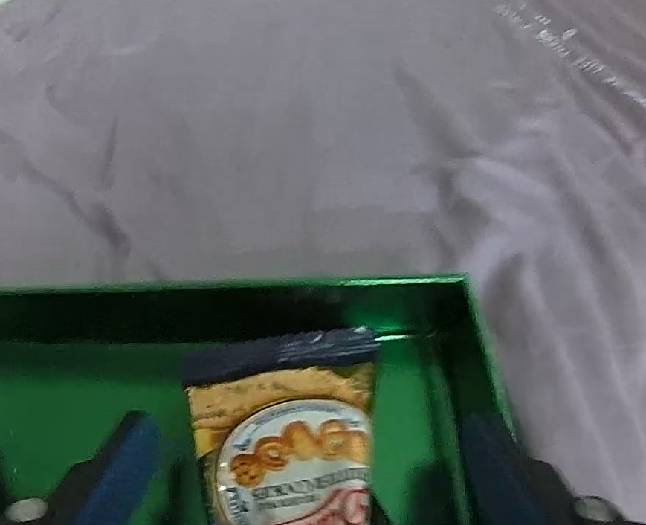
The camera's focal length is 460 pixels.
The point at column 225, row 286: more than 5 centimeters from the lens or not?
yep
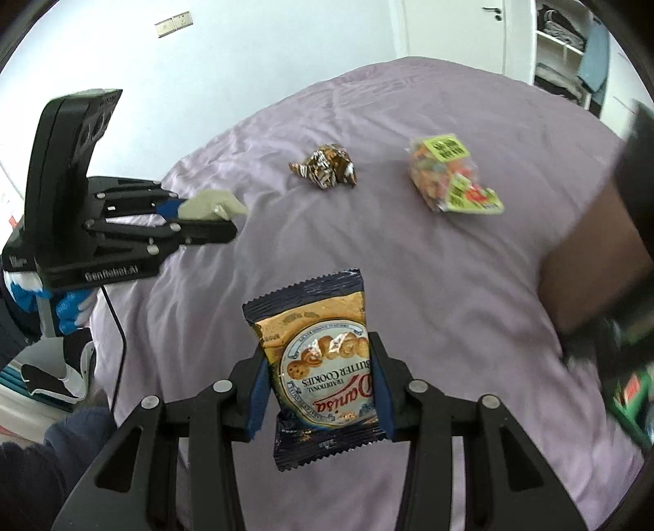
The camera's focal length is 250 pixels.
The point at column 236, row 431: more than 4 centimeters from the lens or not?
yep
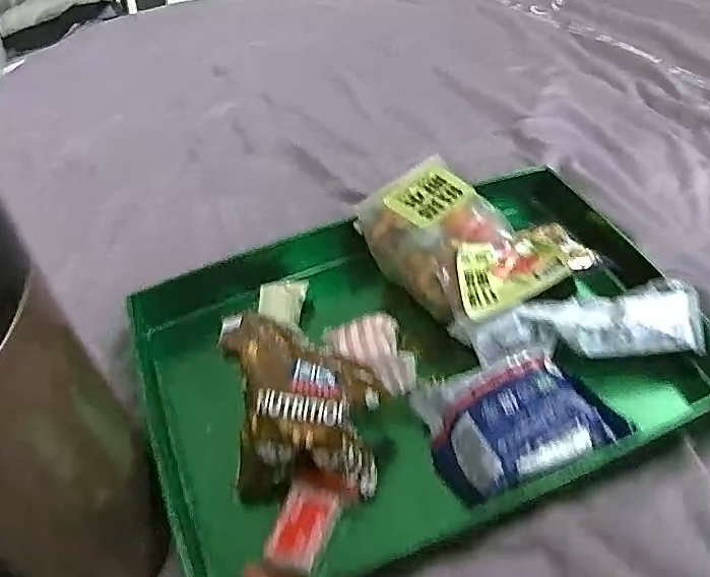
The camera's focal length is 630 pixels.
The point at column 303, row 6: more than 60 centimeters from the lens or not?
yep
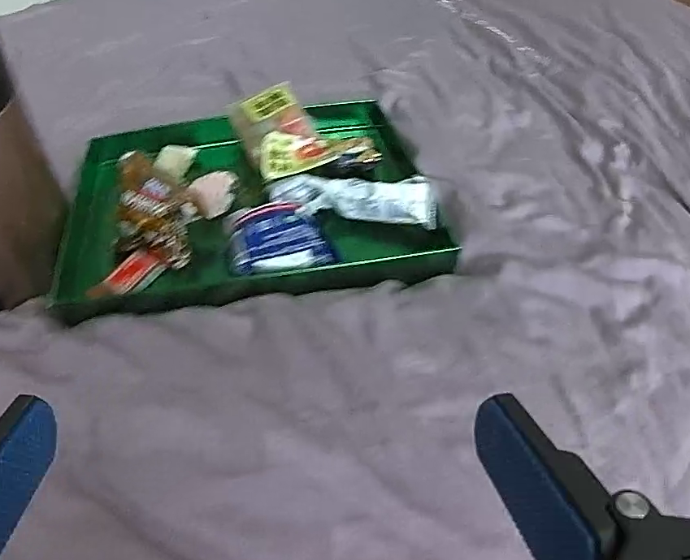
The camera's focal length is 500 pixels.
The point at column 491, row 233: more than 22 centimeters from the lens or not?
yep
